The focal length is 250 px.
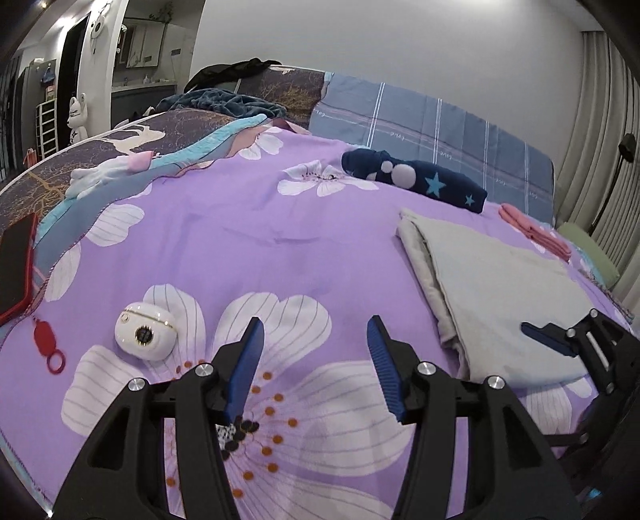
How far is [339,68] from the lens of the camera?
3.424 feet

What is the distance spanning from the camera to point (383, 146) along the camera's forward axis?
92.7cm

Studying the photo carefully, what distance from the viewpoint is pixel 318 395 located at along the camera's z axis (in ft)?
0.451

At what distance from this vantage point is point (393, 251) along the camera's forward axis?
277mm

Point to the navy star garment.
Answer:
(416, 180)

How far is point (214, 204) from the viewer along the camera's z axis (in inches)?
12.28

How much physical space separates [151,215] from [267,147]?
42.7 cm

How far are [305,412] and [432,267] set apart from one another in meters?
0.184

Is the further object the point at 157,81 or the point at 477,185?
the point at 157,81

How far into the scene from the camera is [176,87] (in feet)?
6.996

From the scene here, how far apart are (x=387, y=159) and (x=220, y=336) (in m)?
0.536

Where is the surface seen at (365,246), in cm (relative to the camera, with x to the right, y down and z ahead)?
(5.4, -1.5, 28.0)

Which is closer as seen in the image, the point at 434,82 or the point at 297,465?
the point at 297,465

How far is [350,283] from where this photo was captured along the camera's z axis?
0.747 feet

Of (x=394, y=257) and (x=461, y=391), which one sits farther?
(x=394, y=257)

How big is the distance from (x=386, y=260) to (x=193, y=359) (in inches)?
8.27

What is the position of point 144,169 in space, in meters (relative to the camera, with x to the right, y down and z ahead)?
(-0.277, -0.146, 0.303)

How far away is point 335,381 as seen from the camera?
146mm

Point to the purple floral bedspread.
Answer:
(248, 240)
